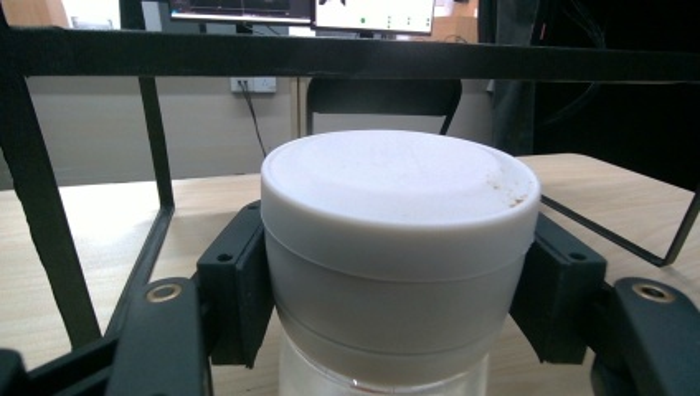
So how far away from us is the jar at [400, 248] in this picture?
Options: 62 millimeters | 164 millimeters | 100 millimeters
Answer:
62 millimeters
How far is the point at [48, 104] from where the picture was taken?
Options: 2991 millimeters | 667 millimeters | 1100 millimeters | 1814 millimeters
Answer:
1100 millimeters
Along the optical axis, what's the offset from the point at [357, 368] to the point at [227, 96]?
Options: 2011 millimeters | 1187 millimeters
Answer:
1187 millimeters
